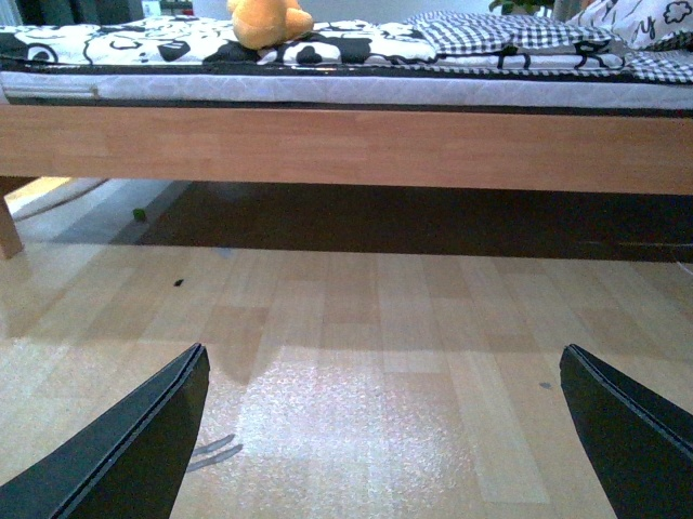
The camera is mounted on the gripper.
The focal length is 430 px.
camera-to-pixel [525, 69] distance: 94.8 centimetres
pixel [31, 301] depth value: 102.9 centimetres
depth reading for pixel [155, 409]: 7.8 centimetres
camera range to pixel [629, 384]: 8.5 centimetres
depth at pixel [644, 422]: 7.6 centimetres
estimated depth of pixel [442, 97]: 93.6 centimetres
distance between pixel [629, 384] and pixel [644, 422]: 1.0 centimetres
